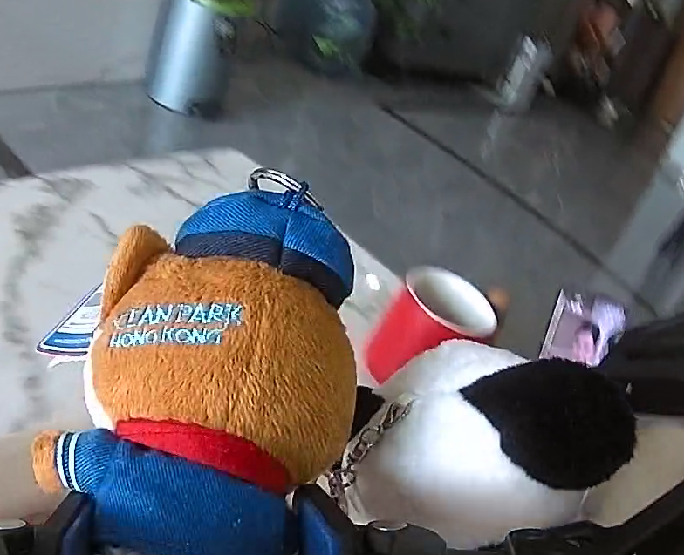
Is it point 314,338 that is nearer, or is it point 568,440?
point 314,338

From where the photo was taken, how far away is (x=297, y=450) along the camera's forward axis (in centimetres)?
13.4

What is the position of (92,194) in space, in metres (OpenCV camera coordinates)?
(-0.246, -0.087, 0.616)

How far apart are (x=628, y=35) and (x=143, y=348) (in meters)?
4.928

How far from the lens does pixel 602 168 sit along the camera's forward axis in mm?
3280

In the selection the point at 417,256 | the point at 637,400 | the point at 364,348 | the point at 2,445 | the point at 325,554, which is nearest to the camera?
the point at 325,554

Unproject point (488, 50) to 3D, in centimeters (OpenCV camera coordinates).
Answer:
(81.1, -120.0, 326.4)

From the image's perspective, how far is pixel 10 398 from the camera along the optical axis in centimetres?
38.6

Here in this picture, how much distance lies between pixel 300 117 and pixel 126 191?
1573 mm

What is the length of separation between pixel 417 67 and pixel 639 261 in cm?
132.4

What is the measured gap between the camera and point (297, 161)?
1.843 meters

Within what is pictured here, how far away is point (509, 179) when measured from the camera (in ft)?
7.978

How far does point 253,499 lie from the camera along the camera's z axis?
0.118 metres

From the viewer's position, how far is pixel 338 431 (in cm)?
14.5

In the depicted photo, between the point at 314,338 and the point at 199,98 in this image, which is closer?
the point at 314,338

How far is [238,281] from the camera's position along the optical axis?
14.4cm

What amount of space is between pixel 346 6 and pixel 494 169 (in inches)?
34.03

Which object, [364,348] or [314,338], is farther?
[364,348]

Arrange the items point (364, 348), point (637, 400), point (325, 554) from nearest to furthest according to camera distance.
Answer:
point (325, 554)
point (637, 400)
point (364, 348)

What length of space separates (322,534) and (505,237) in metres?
1.937

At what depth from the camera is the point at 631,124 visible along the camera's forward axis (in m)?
4.325

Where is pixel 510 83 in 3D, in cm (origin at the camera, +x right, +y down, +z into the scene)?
(99.4, -110.5, 353.4)

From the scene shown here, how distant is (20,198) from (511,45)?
10.971ft
